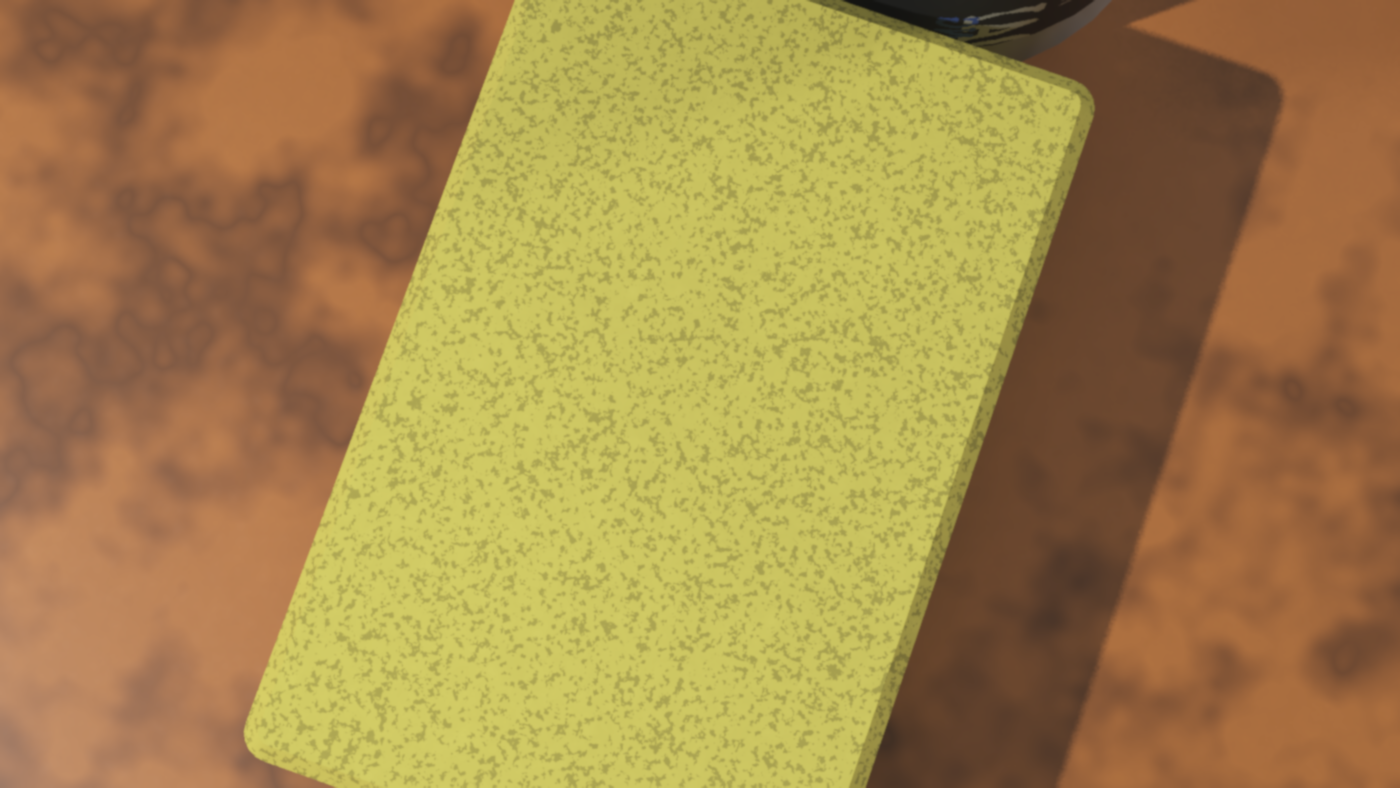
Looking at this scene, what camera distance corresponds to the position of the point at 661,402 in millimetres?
318

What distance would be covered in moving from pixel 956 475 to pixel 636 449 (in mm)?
39

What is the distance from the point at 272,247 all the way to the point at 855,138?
0.287 ft

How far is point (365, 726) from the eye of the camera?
313 mm

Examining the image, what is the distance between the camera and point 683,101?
1.060 ft

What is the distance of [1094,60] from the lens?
36.4 cm

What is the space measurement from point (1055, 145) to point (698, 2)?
0.048 metres

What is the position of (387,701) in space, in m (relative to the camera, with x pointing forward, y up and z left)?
(0.313, -0.037, 0.037)

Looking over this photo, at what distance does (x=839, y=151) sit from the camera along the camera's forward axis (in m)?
0.322

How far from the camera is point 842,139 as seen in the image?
322mm

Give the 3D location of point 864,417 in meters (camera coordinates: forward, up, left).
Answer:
(0.318, -0.003, -0.020)

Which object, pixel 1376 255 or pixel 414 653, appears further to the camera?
pixel 1376 255

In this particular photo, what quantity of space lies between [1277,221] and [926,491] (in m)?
0.077

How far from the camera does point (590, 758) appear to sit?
312 mm

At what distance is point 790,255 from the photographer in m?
0.320

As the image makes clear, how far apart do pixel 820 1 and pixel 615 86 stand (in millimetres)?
28

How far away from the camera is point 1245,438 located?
357 millimetres

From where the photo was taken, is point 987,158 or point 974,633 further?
point 974,633

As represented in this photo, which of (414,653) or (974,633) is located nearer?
(414,653)

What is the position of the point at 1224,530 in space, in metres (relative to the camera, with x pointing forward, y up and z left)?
(0.355, -0.019, -0.071)

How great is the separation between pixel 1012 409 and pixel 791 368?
50 mm
